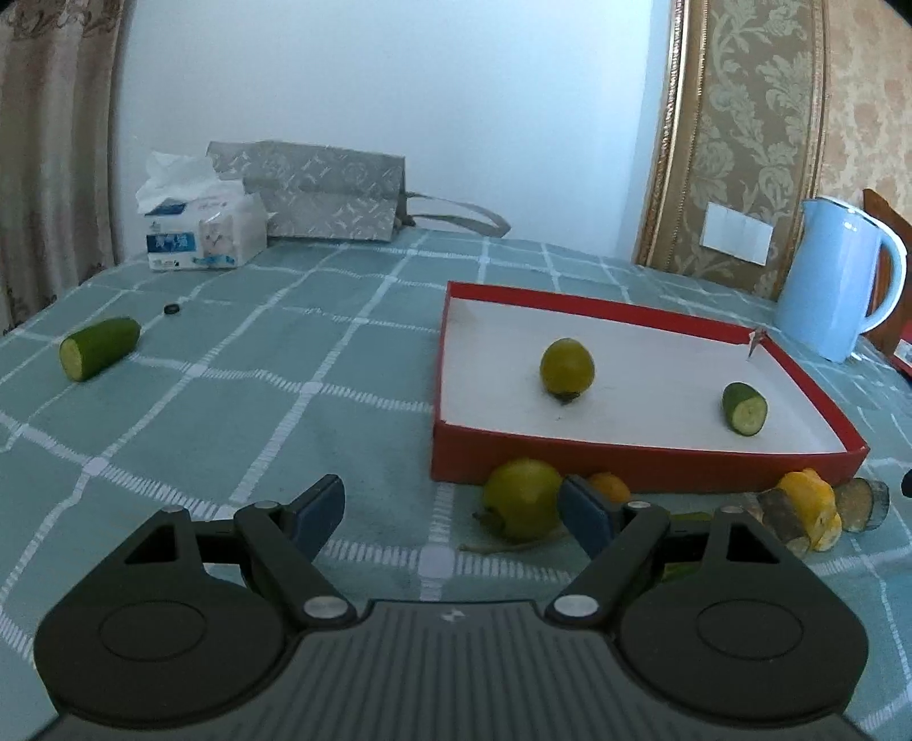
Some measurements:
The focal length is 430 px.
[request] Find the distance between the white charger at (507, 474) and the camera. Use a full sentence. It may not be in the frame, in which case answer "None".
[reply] None
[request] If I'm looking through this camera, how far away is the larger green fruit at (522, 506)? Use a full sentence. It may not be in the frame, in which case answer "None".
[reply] Relative to the camera, the larger green fruit at (522, 506) sits at a depth of 6.2 inches.
